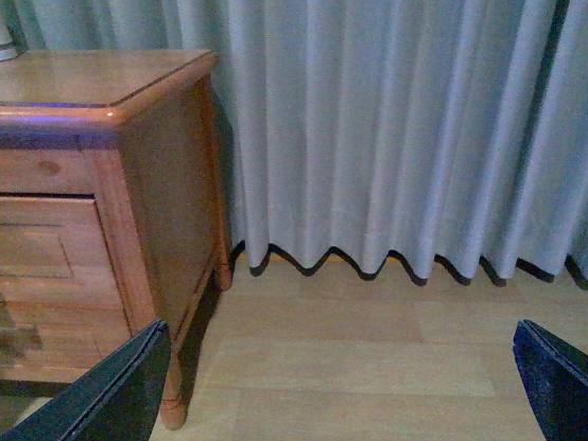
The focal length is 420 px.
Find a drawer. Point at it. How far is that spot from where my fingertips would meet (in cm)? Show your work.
Where the fingertips would meet: pixel (338, 336), depth ≈ 10.0 cm
Drawer: pixel (5, 164), depth ≈ 43.6 cm
Ahead = object depth - fingertip depth = 43.6 - 10.0 = 33.6 cm
Right of the fingertips ≈ -32.0 cm
Down from the fingertips ≈ -10.3 cm
Straight-line distance = sqrt(ahead^2 + right^2 + down^2) = sqrt(33.6^2 + (-32.0)^2 + (-10.3)^2) = 47.5 cm
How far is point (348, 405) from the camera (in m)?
0.72
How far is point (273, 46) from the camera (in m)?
0.78
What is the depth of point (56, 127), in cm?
40.8
